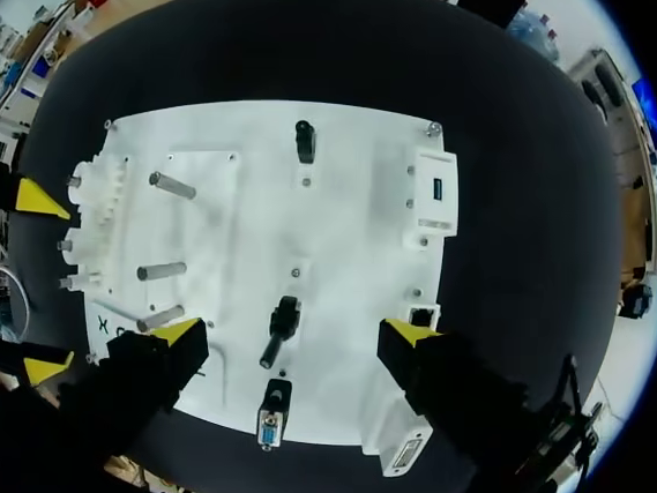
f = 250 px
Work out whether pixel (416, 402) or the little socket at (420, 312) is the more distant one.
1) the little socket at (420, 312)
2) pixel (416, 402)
1) the little socket at (420, 312)

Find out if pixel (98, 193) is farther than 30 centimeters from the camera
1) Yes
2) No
2) No

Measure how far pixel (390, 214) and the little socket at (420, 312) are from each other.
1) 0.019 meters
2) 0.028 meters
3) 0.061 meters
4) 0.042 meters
3) 0.061 meters

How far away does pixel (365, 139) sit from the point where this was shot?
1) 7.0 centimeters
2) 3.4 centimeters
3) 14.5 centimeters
3) 14.5 centimeters

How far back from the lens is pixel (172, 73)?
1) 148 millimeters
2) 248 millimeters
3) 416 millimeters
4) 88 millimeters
1) 148 millimeters

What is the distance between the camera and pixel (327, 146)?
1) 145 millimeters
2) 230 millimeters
1) 145 millimeters

